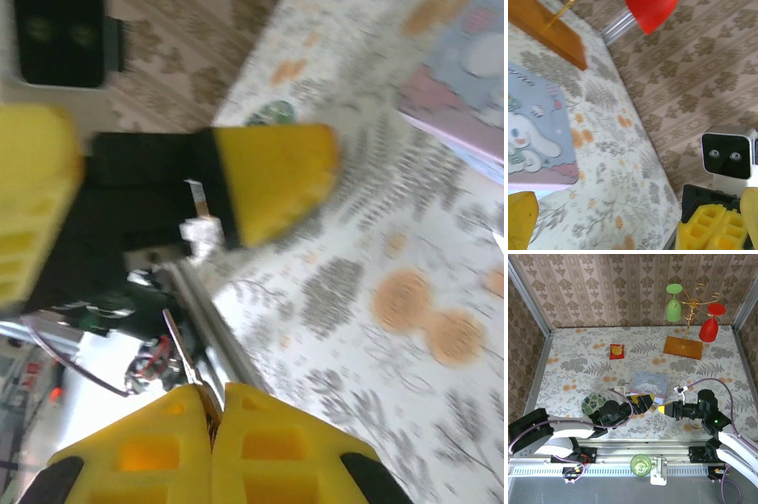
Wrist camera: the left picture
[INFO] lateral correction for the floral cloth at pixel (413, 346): Right
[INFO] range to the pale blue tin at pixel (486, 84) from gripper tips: 7 in
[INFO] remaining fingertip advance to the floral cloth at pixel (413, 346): 5 in
